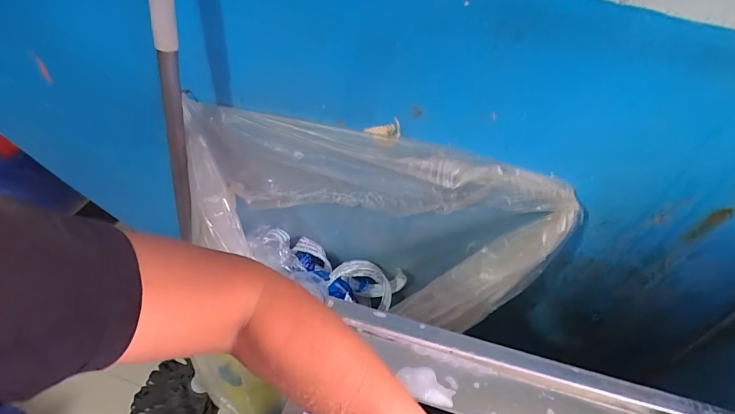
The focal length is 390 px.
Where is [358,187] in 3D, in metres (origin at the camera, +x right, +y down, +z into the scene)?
(-0.015, -0.032, 0.634)

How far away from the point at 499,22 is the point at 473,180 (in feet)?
0.718

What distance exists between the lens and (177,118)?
62.1 cm

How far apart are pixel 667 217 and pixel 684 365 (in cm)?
35.7

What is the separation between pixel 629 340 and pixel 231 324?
730 millimetres

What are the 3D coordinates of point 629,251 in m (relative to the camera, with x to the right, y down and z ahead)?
(0.384, 0.065, 0.577)

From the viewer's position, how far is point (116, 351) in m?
0.219

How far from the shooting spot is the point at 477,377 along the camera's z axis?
0.499 meters

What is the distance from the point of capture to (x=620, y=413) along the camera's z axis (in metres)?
0.483

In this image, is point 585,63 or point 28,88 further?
point 28,88

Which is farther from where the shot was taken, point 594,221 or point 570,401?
point 594,221

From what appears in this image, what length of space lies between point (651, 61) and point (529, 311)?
471 mm

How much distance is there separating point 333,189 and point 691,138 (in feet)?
1.607

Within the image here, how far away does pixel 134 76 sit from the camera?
663 millimetres

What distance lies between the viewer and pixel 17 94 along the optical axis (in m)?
0.816

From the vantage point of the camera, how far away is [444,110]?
0.549m

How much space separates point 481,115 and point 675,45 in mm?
220

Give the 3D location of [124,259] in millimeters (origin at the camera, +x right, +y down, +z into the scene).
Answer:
(-141, 30, 228)

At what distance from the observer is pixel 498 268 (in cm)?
58.6

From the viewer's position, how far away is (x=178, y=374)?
1.290 metres

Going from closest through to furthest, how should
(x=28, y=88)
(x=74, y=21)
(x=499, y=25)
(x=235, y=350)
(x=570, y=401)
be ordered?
(x=235, y=350), (x=499, y=25), (x=570, y=401), (x=74, y=21), (x=28, y=88)

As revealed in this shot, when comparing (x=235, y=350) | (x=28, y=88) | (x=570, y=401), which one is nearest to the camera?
(x=235, y=350)
